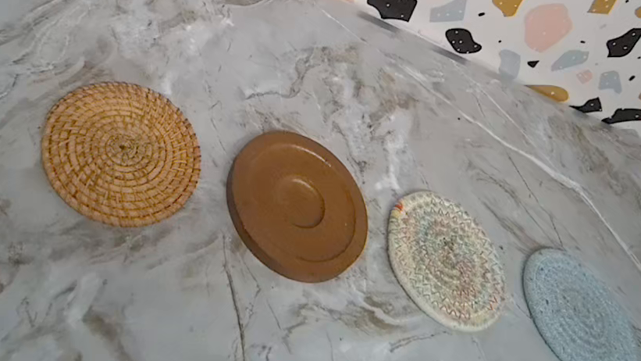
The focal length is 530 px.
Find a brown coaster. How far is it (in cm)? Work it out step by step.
Pixel: (296, 204)
Edge pixels: (241, 151), (352, 263)
Size in pixels = sqrt((352 - 241)^2 + (263 - 151)^2) = 158 px
Real size: about 10.8 cm
Depth = focal length * real size / size in pixels = 530 * 10.8 / 158 = 36.2 cm
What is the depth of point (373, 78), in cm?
51.8
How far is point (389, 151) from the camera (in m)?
0.467
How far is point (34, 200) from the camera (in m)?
0.319
